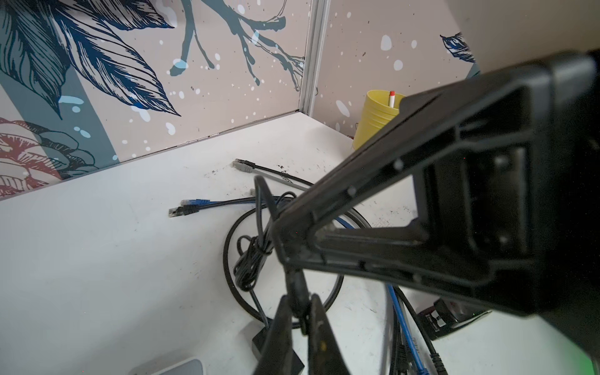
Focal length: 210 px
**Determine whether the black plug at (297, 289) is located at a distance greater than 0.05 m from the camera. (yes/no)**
Yes.

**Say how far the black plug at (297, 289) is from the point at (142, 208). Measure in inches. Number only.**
13.9

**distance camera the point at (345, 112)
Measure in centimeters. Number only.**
69.4

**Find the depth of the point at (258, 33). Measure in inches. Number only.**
21.4

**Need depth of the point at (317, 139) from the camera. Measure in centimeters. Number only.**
59.4

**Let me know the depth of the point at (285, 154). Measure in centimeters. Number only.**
51.5

